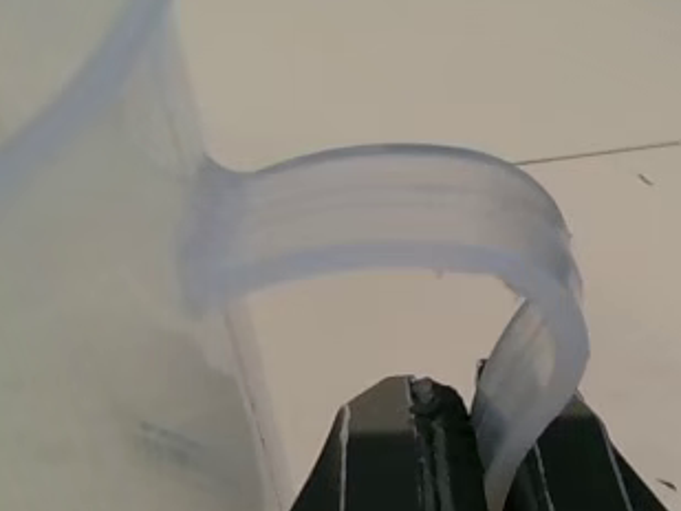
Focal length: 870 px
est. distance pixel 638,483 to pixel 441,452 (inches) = 0.6
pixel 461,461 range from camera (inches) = 2.7
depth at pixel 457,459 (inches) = 2.7
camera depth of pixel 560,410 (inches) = 2.8
